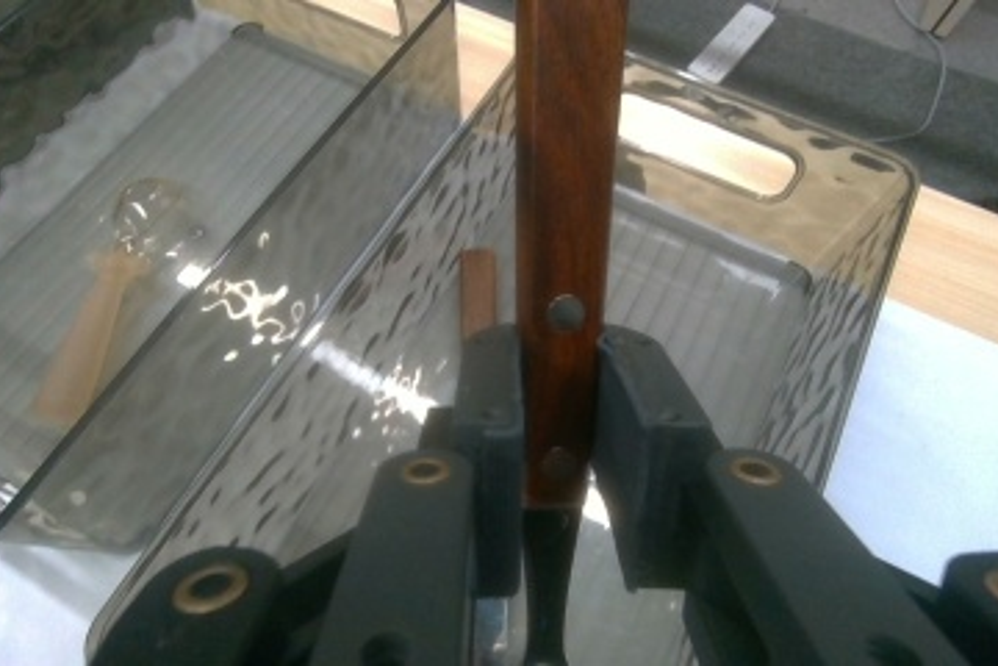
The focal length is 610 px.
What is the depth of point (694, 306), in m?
0.28
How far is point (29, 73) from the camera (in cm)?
26.1
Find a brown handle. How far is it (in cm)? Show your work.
Pixel: (79, 362)
Edge pixels: (53, 423), (127, 253)
Apparent span = √((127 − 53)² + (423 − 253)²) = 185 px
True span ≈ 7.9 cm
Depth = focal length × true span ÷ apparent span = 610 × 7.9 ÷ 185 = 26.0 cm
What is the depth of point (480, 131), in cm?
23.3
